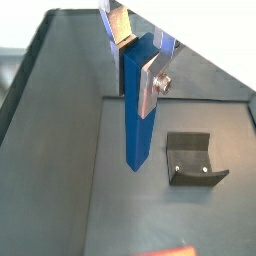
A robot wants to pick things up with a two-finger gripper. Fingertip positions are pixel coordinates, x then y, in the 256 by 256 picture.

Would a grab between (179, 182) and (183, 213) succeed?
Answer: No

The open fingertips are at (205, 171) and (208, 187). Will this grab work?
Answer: Yes

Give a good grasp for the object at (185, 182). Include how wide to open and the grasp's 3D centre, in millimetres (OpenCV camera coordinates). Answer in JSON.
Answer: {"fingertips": [[194, 169], [195, 191]], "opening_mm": 44, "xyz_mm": [175, 96, 390]}

